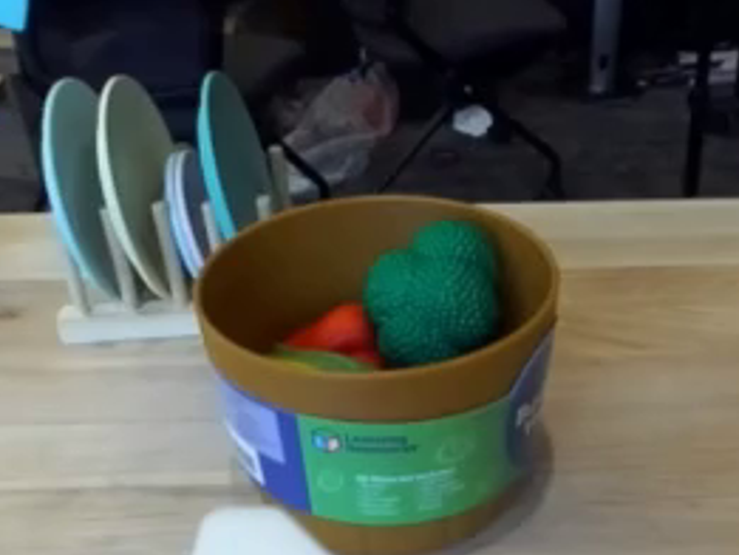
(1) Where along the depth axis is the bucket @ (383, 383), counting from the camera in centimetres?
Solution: around 34 centimeters
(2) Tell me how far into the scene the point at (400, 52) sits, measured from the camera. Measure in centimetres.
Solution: around 244 centimeters
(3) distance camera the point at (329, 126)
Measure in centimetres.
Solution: around 299 centimeters
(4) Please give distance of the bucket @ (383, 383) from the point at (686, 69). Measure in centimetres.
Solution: around 336 centimeters
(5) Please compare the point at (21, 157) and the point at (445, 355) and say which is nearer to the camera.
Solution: the point at (445, 355)
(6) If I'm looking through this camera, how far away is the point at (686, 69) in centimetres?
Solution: around 345 centimeters
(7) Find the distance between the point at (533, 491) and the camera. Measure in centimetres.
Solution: around 43 centimeters
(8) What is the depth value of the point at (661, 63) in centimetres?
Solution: around 341 centimeters
